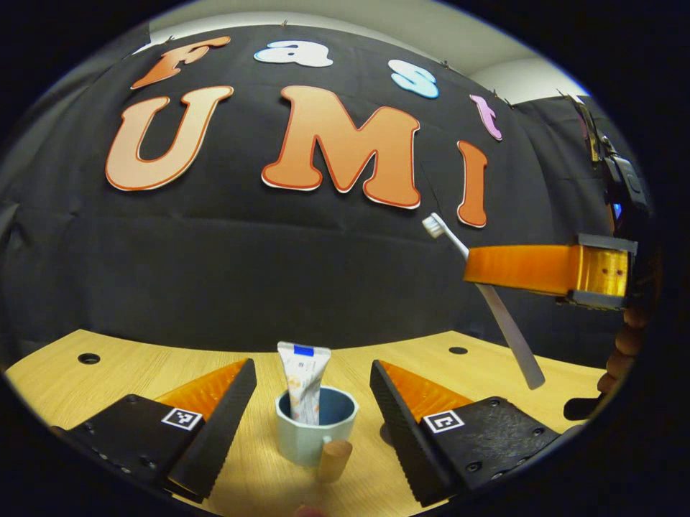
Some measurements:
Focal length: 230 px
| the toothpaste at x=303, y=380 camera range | 16.2 centimetres |
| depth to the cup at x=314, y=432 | 14.3 centimetres |
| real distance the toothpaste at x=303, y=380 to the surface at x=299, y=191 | 39.8 centimetres |
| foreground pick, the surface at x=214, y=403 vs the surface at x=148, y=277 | the surface at x=214, y=403 |
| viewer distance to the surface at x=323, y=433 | 14.4 centimetres |
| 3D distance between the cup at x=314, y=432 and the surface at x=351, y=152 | 55.3 centimetres |
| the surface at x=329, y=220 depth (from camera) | 48.0 centimetres |
